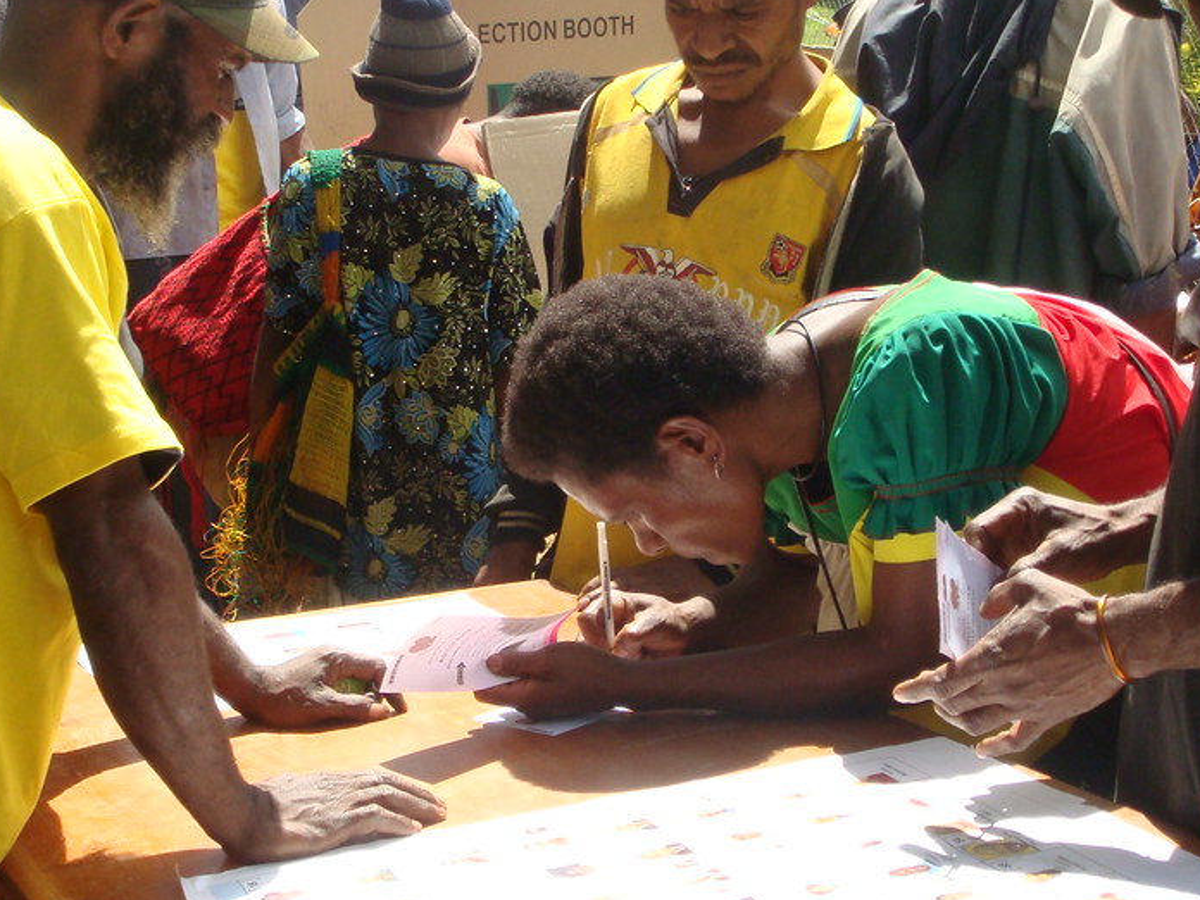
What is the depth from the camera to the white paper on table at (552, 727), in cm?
220.9
